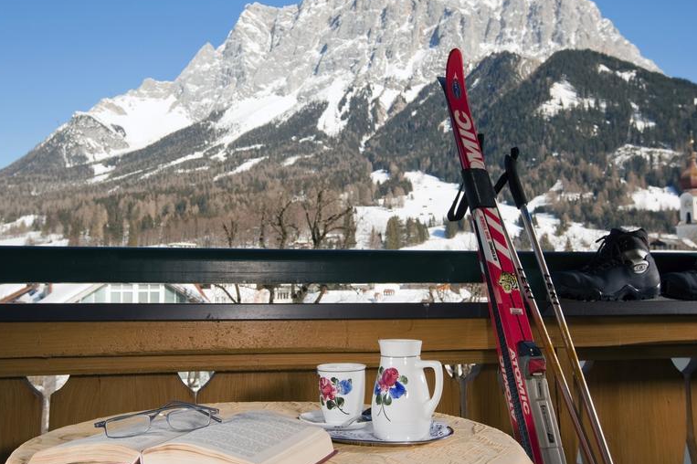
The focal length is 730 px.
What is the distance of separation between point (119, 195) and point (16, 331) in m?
17.1

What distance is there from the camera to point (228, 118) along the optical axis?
98.7ft

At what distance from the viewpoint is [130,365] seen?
1292 mm

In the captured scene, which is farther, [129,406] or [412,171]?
[412,171]

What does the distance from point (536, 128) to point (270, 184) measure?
22.8 feet

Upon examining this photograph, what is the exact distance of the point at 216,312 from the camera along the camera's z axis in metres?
1.30

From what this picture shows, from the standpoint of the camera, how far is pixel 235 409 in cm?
103

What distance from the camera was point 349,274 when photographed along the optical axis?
142cm

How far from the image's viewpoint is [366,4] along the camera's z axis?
125ft

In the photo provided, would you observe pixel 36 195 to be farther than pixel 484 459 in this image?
Yes

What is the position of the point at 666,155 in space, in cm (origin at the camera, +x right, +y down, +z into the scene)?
(828, -199, 1909)

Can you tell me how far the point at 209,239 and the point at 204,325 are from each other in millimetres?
12195

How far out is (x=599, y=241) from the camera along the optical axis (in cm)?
160

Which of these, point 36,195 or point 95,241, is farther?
point 36,195

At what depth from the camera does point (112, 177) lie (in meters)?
21.8

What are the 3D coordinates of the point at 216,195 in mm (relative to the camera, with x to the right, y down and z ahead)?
(-2876, -810, 15935)

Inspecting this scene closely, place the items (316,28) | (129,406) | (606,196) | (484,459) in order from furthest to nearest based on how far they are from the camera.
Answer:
(316,28) → (606,196) → (129,406) → (484,459)

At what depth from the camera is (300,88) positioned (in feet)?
111

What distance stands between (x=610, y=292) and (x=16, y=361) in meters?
1.12

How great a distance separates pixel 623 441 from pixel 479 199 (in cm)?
61

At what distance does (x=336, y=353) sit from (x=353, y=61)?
33.5 metres

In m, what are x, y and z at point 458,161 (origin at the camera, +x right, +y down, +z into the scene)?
(0.23, -0.15, 1.54)

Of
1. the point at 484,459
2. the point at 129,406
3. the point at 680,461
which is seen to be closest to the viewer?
the point at 484,459
